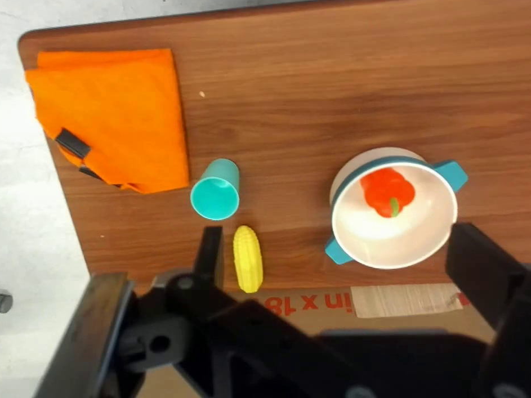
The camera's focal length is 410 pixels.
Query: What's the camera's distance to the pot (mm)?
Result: 487
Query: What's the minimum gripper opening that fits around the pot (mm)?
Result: 131
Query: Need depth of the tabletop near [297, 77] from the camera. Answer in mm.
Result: 437
